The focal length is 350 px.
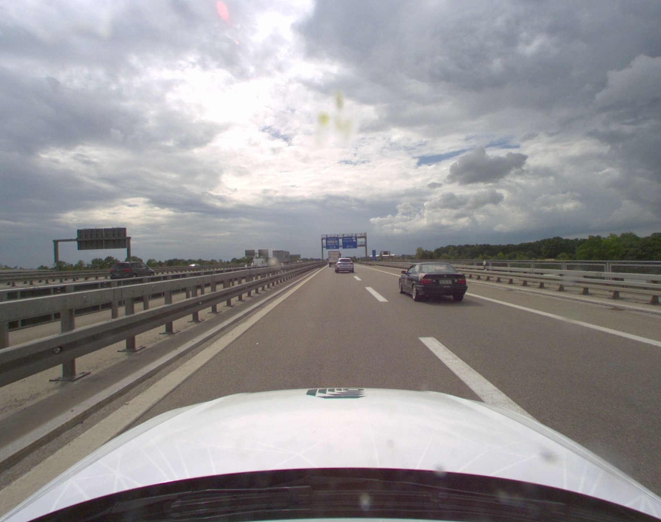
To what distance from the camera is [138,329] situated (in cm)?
521

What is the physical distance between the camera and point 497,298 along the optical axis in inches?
487

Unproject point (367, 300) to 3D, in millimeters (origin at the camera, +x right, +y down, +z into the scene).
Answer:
(1277, 1374, 12319)

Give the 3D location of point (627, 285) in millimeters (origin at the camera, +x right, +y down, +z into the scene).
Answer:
(8507, 698, 10073)

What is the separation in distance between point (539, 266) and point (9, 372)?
19.0m

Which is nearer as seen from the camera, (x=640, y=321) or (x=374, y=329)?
(x=374, y=329)

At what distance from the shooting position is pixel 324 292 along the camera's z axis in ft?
51.5

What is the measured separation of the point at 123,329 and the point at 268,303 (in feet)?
23.5

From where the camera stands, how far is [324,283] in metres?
20.7

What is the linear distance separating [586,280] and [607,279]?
103 centimetres

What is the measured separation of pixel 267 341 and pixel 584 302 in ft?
33.1

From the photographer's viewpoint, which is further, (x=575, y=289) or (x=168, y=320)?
(x=575, y=289)

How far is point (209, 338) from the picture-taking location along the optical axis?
670 centimetres

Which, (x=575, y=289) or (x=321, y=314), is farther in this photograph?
(x=575, y=289)

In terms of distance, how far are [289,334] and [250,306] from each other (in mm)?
4086

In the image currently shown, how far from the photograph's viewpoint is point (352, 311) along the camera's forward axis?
9.87 metres

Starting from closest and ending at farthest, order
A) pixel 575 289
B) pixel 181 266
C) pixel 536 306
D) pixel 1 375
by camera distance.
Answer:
pixel 1 375 → pixel 536 306 → pixel 575 289 → pixel 181 266

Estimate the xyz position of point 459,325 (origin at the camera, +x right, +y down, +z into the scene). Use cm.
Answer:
(278, 138, 764)

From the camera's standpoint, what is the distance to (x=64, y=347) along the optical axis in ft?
12.5

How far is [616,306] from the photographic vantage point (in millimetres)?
10062

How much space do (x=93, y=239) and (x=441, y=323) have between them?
79.0 m

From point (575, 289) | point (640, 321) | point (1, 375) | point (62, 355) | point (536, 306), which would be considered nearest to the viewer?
point (1, 375)

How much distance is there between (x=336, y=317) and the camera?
29.4 ft
